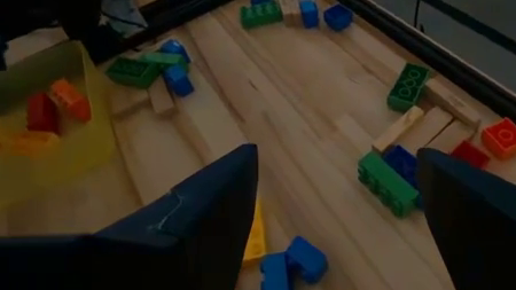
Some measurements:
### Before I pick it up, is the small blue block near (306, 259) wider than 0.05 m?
no

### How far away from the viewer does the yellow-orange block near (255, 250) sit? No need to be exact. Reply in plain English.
Around 0.34 m.

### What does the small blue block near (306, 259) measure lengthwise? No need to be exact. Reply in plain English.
I make the small blue block near (306, 259) about 0.04 m.

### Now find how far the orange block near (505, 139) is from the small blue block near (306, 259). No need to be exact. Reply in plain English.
Approximately 0.24 m.

